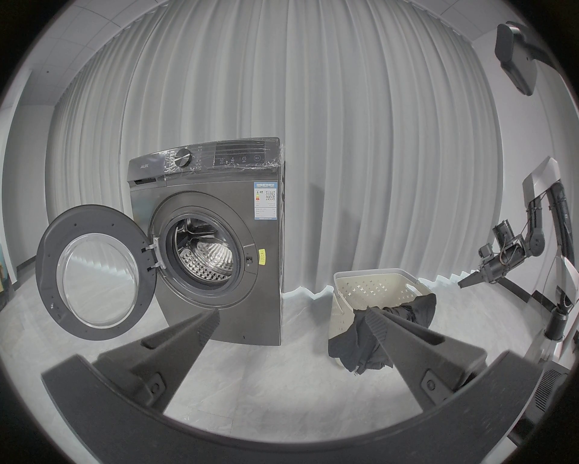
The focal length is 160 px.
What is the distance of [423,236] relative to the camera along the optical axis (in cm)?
91.1

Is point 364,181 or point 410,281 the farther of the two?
point 364,181

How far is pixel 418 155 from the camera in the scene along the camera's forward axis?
29.61 inches

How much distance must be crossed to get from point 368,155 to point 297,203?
49.5 centimetres

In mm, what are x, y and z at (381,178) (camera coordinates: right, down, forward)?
(556, -322, 839)

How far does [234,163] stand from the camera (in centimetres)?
41.7

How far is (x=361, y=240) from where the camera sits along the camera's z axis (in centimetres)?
91.0

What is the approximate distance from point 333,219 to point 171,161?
84.5 cm

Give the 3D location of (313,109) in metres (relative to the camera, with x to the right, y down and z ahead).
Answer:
(0.140, -0.702, 0.756)

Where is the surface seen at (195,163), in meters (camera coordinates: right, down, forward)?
(-0.290, -0.210, 0.416)

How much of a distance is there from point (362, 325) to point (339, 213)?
2.205 feet

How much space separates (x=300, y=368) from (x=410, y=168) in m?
1.241

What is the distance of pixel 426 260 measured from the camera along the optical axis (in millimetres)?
944

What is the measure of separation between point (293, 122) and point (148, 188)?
2.502 ft

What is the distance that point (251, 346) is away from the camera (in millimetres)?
639

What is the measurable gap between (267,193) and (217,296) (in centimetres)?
44.0

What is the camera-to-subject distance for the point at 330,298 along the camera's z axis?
1.015 meters

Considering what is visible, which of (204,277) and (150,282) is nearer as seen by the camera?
(150,282)

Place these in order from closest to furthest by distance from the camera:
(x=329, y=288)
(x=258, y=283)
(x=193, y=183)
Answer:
(x=193, y=183), (x=258, y=283), (x=329, y=288)

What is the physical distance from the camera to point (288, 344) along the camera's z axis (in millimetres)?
664

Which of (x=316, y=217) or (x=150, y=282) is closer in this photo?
(x=150, y=282)

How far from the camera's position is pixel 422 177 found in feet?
2.594

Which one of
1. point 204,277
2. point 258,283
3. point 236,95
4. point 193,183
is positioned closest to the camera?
point 193,183
